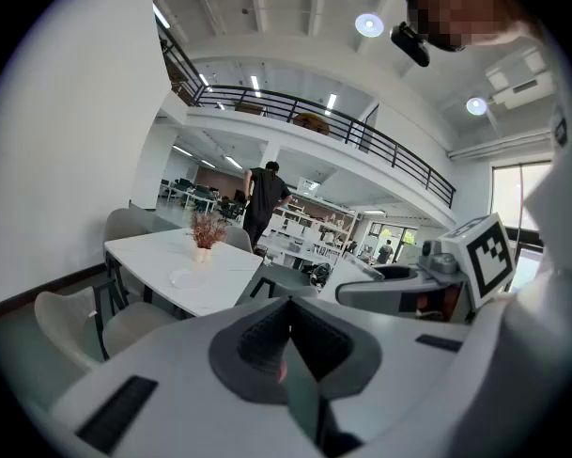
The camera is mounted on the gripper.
The surface at (x=292, y=118) or the dried reddish plant at (x=206, y=234): which one is nearer the camera? Use a full sentence.
=> Between the surface at (x=292, y=118) and the dried reddish plant at (x=206, y=234), the one that comes first in depth is the dried reddish plant at (x=206, y=234).
The surface at (x=263, y=277) or the shallow white dish at (x=187, y=277): which one is nearer the camera? Use a full sentence.
=> Between the surface at (x=263, y=277) and the shallow white dish at (x=187, y=277), the one that comes first in depth is the shallow white dish at (x=187, y=277).
The surface at (x=230, y=155) or the surface at (x=290, y=234): which one is nearer the camera? Use a full sentence.
=> Between the surface at (x=230, y=155) and the surface at (x=290, y=234), the one that comes first in depth is the surface at (x=290, y=234).
The surface at (x=329, y=311) or the surface at (x=292, y=221): which one is nearer the camera? Use a full sentence.
=> Between the surface at (x=329, y=311) and the surface at (x=292, y=221), the one that comes first in depth is the surface at (x=329, y=311).
